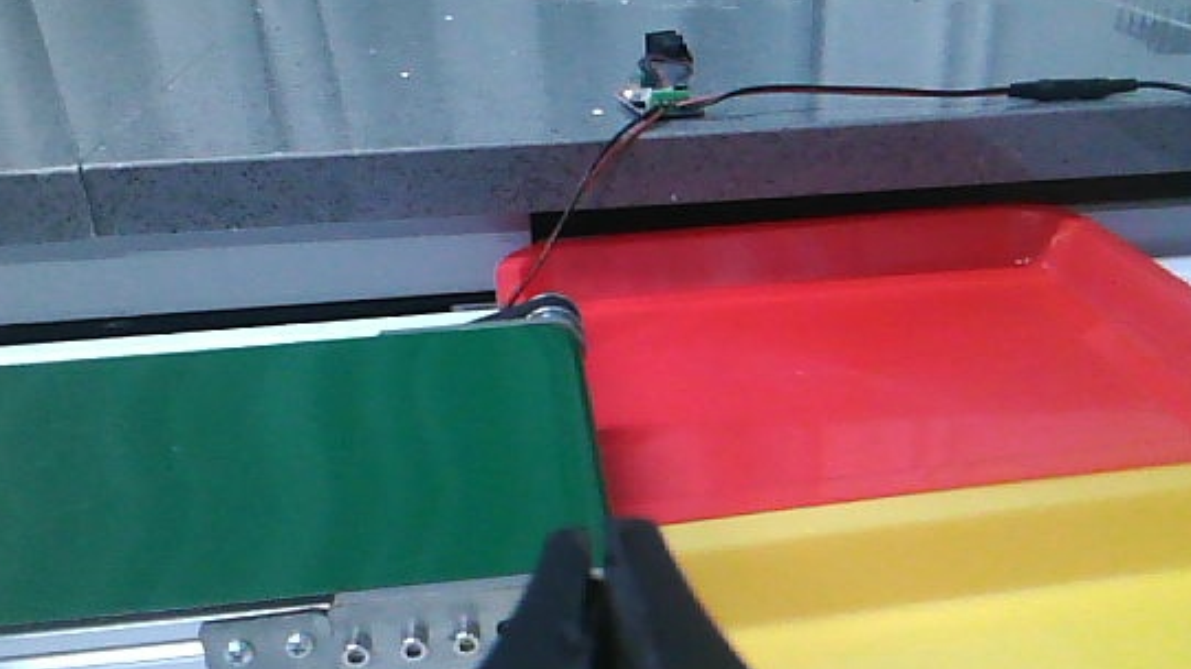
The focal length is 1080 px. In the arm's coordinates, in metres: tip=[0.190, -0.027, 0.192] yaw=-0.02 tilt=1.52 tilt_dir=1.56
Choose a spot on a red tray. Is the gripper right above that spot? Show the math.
Red tray: pixel (886, 364)
Spot straight below the gripper: below the picture
Gap right in the picture ≈ 0.125 m
Gap up in the picture ≈ 0.379 m
Picture right, in the arm's axes = (cos(yaw), sin(yaw)) = (cos(-0.02), sin(-0.02)) = (1.000, -0.020)
Picture up, in the arm's axes = (-sin(yaw), cos(yaw)) = (0.020, 1.000)
Move = gap right · picture right + gap up · picture up = 0.125 · (1.000, -0.020) + 0.379 · (0.020, 1.000) = (0.133, 0.377) m
New position = tip + move = (0.190, -0.027) + (0.133, 0.377) = (0.323, 0.350) m
Distance to move = √(0.133² + 0.377²) = 0.400 m
Lined up (within 0.02 m)? 0.400 ≥ 0.02, so no
